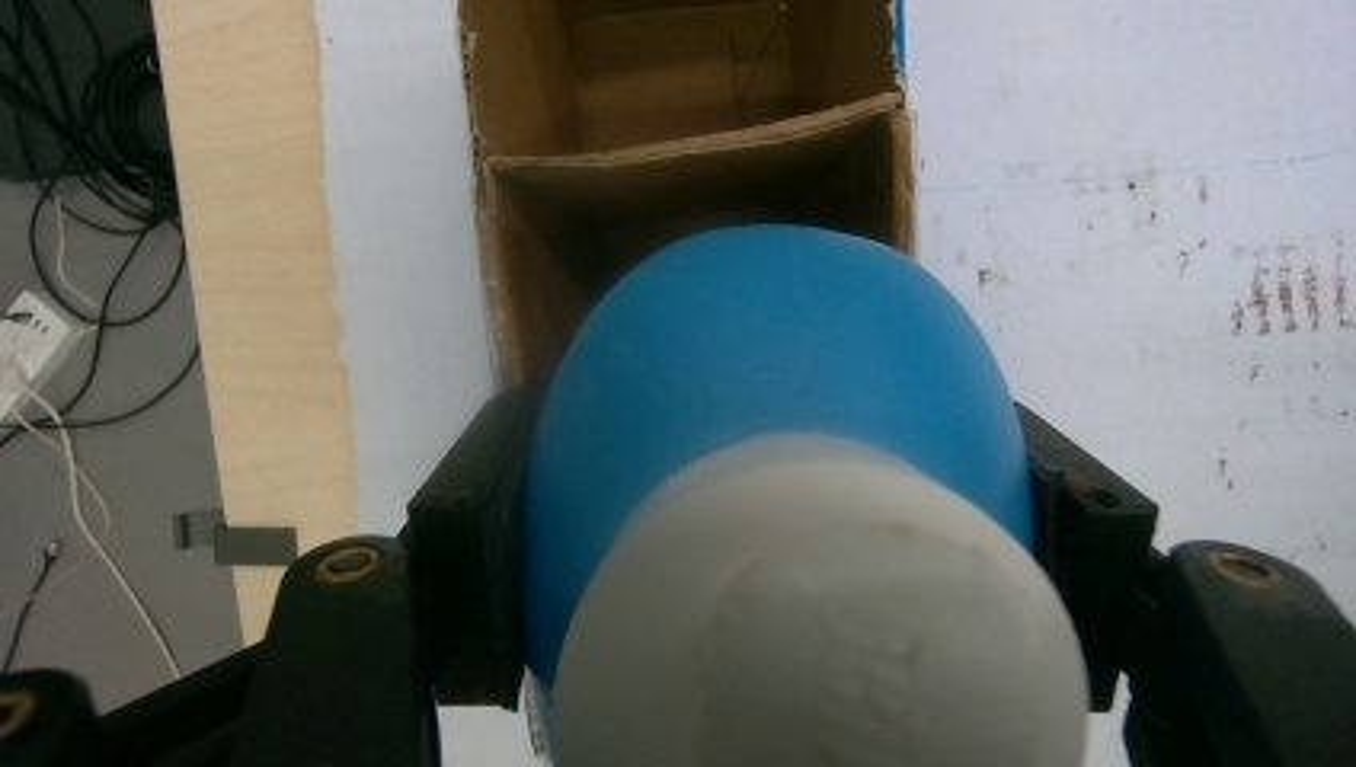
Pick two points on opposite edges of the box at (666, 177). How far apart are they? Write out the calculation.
Physical span ≈ 9.8 cm
Edge pixels: (478, 193), (909, 158)
Span in pixels = √((909 − 478)² + (193 − 158)²) = 432 px
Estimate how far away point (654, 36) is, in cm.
31.0
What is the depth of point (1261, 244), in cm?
31.1
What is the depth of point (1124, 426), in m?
0.321
